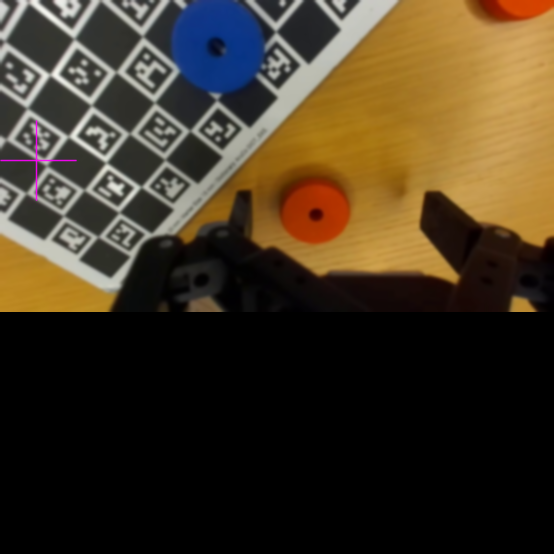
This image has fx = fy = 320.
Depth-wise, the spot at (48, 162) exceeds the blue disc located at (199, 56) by 24 millimetres.
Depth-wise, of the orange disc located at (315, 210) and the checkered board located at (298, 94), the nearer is the checkered board.
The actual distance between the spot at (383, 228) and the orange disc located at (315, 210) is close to 43 millimetres.
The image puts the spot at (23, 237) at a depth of 169 millimetres.
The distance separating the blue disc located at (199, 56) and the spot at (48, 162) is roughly 94 millimetres.
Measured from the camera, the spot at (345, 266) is 190 millimetres away.
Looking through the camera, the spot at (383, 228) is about 182 millimetres away.
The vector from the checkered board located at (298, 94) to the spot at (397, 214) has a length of 89 millimetres.
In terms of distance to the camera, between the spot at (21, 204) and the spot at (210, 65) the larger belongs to the spot at (21, 204).
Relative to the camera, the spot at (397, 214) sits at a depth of 178 millimetres.
